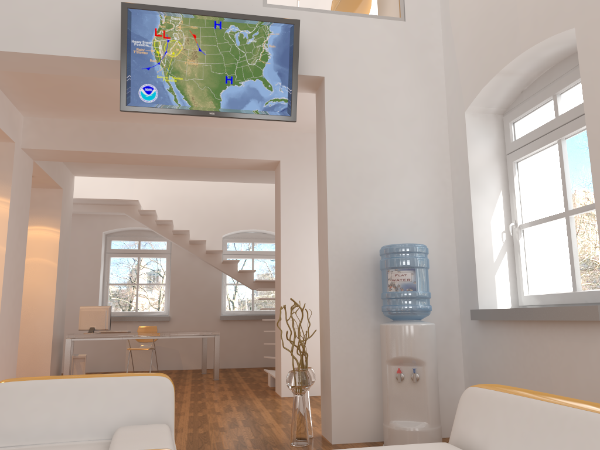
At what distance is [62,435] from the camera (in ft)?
8.31

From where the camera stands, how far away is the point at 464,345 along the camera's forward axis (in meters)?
4.24

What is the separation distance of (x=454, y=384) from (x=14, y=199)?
5.19m

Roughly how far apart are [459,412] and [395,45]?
341 cm

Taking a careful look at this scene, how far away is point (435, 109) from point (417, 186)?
741mm

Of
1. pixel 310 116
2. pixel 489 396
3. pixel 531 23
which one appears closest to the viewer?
pixel 489 396

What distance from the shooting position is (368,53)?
4.60 metres

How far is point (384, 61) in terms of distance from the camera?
4.61 meters

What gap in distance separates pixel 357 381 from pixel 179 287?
668 cm

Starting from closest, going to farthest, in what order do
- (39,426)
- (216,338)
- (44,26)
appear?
(39,426)
(44,26)
(216,338)

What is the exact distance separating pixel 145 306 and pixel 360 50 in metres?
9.09

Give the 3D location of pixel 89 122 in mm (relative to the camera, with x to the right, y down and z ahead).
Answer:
(-2607, -1269, 6448)

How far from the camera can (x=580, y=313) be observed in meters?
2.88

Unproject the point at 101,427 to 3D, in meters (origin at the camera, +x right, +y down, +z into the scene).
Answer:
(-0.99, 1.01, 2.59)

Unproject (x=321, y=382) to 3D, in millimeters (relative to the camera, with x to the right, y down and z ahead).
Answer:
(182, 1310, 4310)

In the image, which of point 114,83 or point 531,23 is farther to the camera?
point 114,83

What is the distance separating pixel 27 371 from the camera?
7655 mm

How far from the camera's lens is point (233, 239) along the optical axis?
10.8 meters

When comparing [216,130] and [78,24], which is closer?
[78,24]

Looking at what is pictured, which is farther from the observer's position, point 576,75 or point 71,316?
point 71,316

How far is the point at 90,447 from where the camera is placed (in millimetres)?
2455

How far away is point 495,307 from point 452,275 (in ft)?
1.48

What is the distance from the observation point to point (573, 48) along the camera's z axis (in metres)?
3.49
